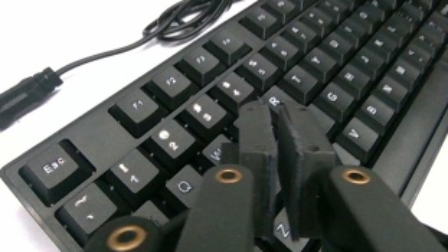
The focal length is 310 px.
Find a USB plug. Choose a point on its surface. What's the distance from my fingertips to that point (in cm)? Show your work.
Where the fingertips would meet: pixel (271, 127), depth ≈ 11.4 cm
USB plug: pixel (3, 108), depth ≈ 13.5 cm
Ahead = object depth - fingertip depth = 13.5 - 11.4 = 2.1 cm
Right of the fingertips ≈ -11.5 cm
Down from the fingertips ≈ -0.7 cm
Straight-line distance = √(ahead² + right² + down²) = √(2.1² + (-11.5)² + (-0.7)²) = 11.7 cm
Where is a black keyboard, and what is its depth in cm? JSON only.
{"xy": [360, 43], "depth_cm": 18.5}
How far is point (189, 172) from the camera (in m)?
0.120
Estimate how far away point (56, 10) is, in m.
0.187
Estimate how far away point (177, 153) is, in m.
0.123
